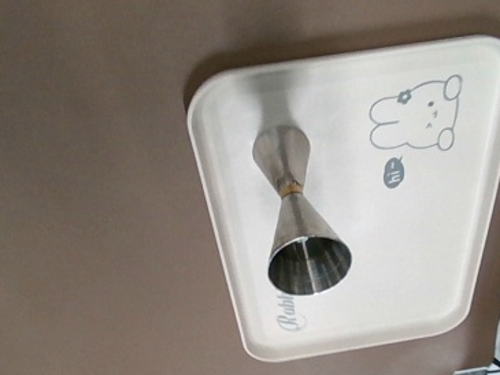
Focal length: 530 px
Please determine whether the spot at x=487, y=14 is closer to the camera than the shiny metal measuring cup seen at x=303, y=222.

no

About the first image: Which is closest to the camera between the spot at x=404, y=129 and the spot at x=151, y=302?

the spot at x=404, y=129

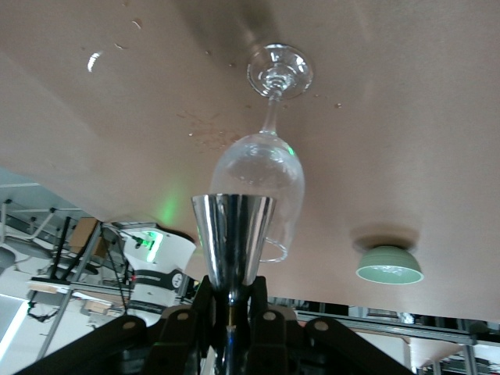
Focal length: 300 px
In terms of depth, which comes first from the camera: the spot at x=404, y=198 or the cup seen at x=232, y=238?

the cup seen at x=232, y=238

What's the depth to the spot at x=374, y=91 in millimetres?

about 318 millimeters

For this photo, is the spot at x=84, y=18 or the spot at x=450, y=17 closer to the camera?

the spot at x=450, y=17

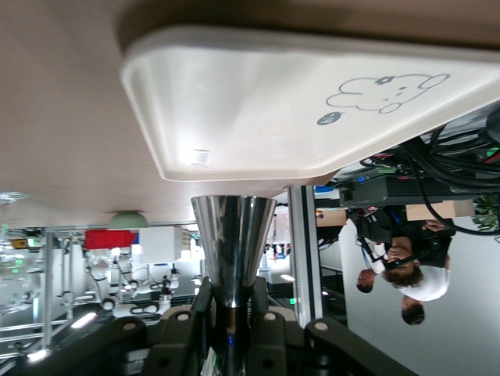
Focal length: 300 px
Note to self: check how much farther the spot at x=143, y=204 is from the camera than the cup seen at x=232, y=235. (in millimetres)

about 672 millimeters

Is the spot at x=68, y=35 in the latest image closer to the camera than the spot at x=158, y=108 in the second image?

yes

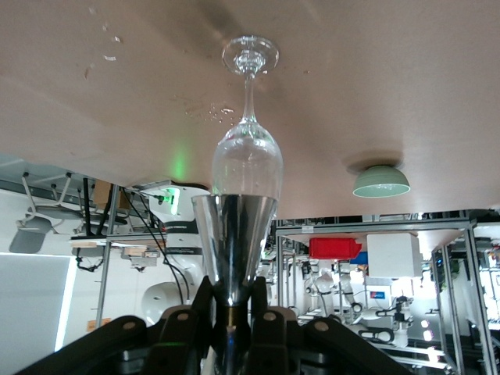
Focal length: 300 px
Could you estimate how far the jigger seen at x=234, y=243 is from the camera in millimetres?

about 130 millimeters

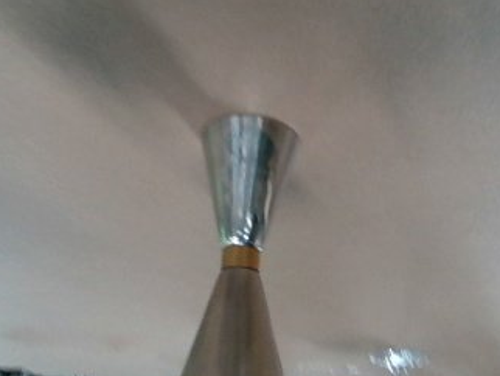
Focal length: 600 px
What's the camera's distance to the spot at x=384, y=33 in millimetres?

about 182 millimeters

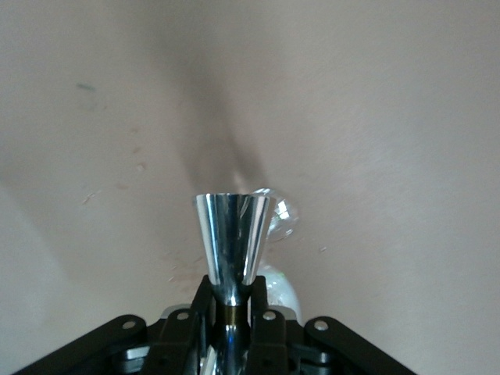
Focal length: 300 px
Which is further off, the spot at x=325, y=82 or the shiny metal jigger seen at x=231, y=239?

the spot at x=325, y=82

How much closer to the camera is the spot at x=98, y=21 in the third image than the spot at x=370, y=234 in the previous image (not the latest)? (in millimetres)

215 millimeters

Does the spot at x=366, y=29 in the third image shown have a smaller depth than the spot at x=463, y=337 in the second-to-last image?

yes

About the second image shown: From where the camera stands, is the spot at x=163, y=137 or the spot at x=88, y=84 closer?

the spot at x=88, y=84

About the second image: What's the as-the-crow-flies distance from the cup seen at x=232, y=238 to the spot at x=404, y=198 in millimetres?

about 437 millimeters

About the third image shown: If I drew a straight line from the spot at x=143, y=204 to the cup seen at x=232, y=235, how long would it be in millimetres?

about 728 millimeters

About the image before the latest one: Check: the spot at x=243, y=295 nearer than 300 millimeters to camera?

yes

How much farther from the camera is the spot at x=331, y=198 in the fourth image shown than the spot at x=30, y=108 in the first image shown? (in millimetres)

734 millimeters

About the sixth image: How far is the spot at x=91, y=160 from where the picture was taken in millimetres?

about 341 millimeters

